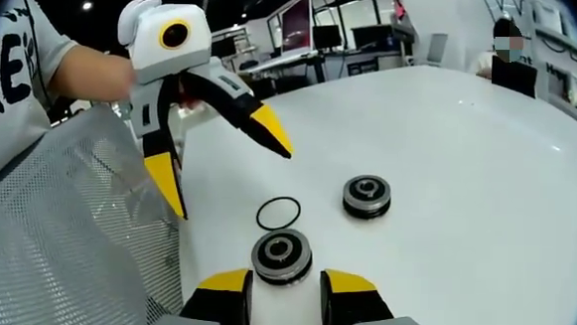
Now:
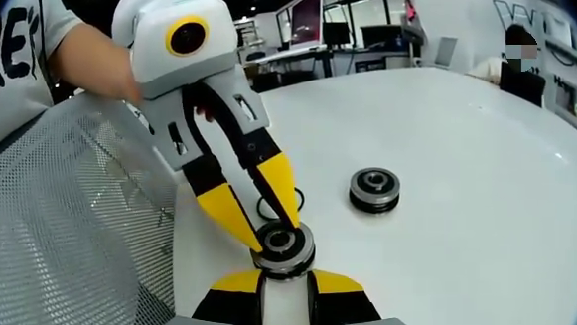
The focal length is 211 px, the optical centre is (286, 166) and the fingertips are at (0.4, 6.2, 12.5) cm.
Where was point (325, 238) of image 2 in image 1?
[321, 244]
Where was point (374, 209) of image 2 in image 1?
[367, 215]
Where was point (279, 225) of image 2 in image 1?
[278, 234]
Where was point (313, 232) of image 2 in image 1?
[309, 240]
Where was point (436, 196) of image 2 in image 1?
[427, 198]
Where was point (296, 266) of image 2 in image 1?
[295, 273]
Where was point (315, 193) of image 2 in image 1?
[310, 201]
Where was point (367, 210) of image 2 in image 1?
[360, 216]
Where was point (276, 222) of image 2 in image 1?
[275, 232]
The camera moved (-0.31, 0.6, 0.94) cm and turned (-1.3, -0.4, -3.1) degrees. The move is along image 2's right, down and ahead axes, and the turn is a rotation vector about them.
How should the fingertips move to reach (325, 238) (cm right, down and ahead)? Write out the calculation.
Same point in image 1: (321, 244)
Lens distortion: small
Corrected for the turn = (321, 244) rotated by (1.3, 0.4, 3.1) degrees = (318, 240)
Disparity in x = 318 - 325 = -7 px, too small to triangulate
Estimated depth: about 14.6 cm
Right of the camera: about 2.8 cm
Down from the camera: about 5.2 cm
From the fingertips = (right, down, depth) - fingertips = (2.8, 5.2, 14.6) - (0.4, 6.2, 12.5) = (2.4, -1.0, 2.1) cm
Between the fingers? no
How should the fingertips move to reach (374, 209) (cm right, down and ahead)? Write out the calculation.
Same point in image 1: (367, 215)
Lens distortion: small
Corrected for the turn = (367, 215) rotated by (1.3, 0.4, 3.1) degrees = (366, 214)
Disparity in x = 366 - 374 = -8 px, too small to triangulate
Estimated depth: about 15.0 cm
Right of the camera: about 6.8 cm
Down from the camera: about 3.3 cm
From the fingertips = (right, down, depth) - fingertips = (6.8, 3.3, 15.0) - (0.4, 6.2, 12.5) = (6.4, -2.9, 2.5) cm
Between the fingers? no
